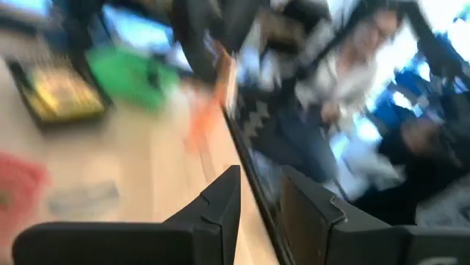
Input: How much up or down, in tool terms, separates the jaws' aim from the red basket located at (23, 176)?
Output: down 7.6 cm
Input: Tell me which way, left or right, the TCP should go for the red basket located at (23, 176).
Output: left
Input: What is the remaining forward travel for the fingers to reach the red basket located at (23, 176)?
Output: 13.2 cm
